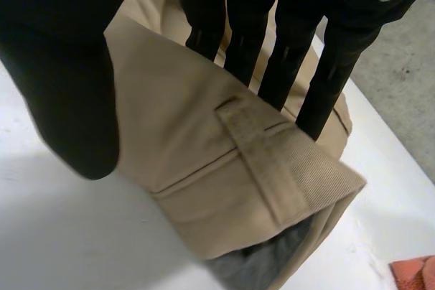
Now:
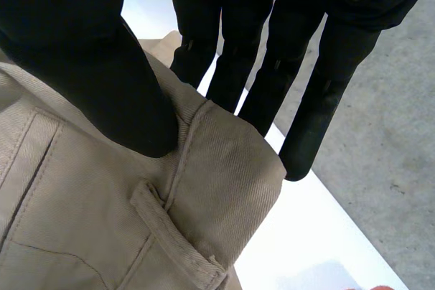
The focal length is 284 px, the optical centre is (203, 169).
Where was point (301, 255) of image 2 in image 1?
[391, 203]
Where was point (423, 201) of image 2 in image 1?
out of view
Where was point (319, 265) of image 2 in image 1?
[411, 220]
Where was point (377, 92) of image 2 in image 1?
out of view
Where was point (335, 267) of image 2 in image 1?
[429, 229]
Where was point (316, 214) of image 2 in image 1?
[402, 173]
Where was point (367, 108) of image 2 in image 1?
out of view
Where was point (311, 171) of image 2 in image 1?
[394, 134]
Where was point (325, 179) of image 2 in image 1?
[411, 144]
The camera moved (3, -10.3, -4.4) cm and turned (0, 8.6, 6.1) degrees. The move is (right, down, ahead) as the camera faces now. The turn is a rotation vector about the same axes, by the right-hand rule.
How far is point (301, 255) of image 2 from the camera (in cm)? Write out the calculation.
Same point in image 1: (391, 203)
Lens distortion: small
Without the rotation = (391, 203) rotated by (0, -8.6, -6.1) degrees = (337, 184)
Disparity in y = 184 - 255 = -71 px
Pixels from centre = 184 - 169 = 15 px
Depth = (focal length * move down - pixels from centre * move ahead) / disparity = (284 * (-10.3) - 15 * (-4.4)) / (-71) = (-2925.2 - (-66)) / (-71) = -2859.2 / (-71) = 40.3 cm
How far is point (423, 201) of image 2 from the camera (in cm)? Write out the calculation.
Same point in image 1: out of view, so can't triangulate
Depth ≈ 52.2 cm
